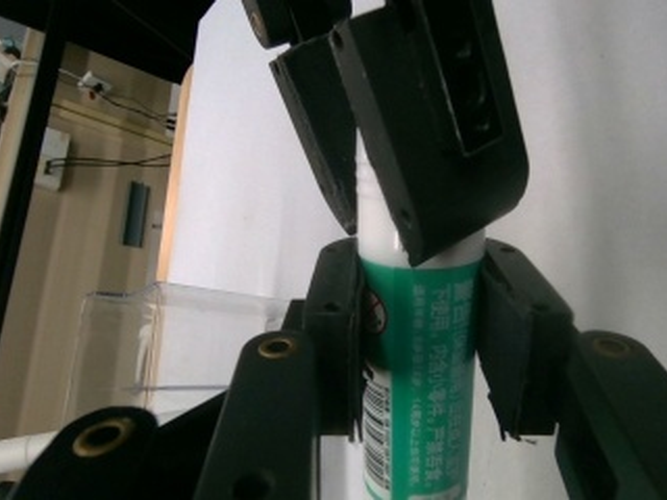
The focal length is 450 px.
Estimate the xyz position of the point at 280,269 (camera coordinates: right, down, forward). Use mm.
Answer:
(-33, 12, 289)

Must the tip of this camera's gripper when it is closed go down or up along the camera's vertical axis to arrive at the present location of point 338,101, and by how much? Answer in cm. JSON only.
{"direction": "up", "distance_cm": 3.8}

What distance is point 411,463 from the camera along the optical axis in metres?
0.084

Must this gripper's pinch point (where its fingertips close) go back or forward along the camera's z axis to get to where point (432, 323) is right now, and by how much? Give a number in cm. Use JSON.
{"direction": "back", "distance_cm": 3.5}

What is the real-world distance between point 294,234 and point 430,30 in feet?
0.773

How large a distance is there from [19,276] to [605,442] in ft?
4.916

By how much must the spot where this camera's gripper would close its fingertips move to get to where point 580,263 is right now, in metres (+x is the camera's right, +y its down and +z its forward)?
(0.062, -0.002, 0.031)

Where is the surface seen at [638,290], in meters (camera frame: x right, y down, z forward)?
(0.091, 0.012, 0.127)

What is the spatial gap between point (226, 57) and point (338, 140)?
0.393 meters

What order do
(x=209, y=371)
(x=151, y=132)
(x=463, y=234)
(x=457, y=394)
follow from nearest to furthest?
(x=463, y=234) < (x=457, y=394) < (x=209, y=371) < (x=151, y=132)

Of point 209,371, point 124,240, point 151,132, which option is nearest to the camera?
point 209,371

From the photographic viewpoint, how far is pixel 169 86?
1.649 meters

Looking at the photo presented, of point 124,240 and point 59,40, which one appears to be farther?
point 124,240

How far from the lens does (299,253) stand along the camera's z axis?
0.904ft

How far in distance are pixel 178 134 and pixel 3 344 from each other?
39.05 inches

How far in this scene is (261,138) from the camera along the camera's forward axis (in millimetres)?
346

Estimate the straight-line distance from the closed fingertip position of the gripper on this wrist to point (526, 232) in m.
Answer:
0.072

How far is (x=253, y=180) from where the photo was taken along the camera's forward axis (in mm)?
344

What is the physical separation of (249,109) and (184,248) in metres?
0.145

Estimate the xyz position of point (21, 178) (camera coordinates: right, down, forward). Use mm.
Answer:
(-661, -153, 1006)

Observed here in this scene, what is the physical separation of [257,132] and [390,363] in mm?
304

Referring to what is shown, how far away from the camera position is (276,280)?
291 millimetres

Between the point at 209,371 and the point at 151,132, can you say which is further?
the point at 151,132

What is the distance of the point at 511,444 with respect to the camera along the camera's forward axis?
0.150m

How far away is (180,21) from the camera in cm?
130.0

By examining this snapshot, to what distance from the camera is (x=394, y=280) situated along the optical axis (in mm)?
77
